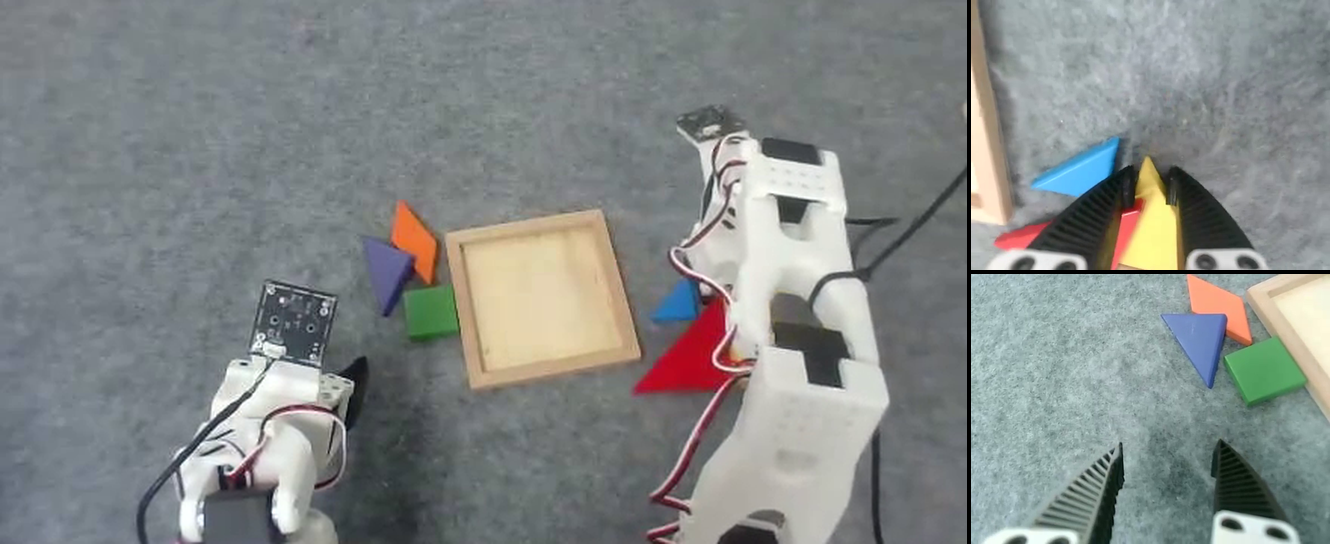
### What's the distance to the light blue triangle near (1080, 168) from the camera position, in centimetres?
Depth: 11.2 cm.

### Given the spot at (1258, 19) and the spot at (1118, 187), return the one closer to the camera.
The spot at (1258, 19).

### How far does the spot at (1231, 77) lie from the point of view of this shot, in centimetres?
9.7 cm.

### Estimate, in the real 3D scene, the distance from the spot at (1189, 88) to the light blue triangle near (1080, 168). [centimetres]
Best guess: 5.8 cm.

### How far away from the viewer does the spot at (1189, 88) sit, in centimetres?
It's 10.0 cm away.

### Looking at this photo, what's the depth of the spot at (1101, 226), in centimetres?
Maybe 8.8 cm.

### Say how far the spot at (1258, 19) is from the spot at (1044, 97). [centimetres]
Approximately 8.7 cm.

